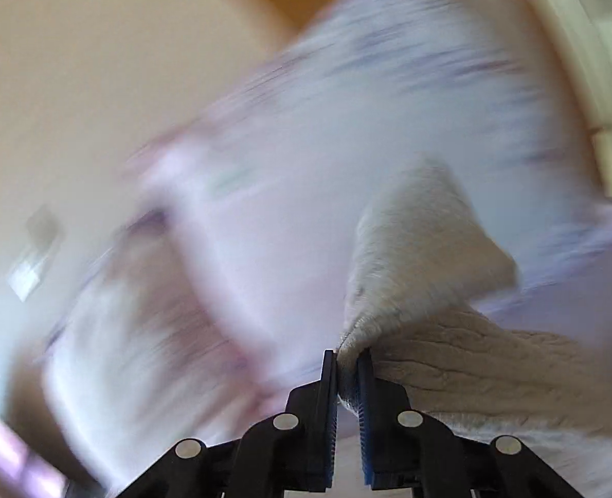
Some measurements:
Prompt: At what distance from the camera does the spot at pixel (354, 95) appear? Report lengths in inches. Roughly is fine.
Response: roughly 10 inches

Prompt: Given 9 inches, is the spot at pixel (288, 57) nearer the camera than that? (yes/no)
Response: no

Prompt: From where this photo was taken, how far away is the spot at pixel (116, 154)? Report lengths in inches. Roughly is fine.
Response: roughly 16 inches

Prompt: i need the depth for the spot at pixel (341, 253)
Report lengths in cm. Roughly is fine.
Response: roughly 26 centimetres

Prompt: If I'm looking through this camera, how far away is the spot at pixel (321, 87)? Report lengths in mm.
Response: roughly 253 millimetres

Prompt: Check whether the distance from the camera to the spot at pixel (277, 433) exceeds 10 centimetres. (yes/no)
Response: no

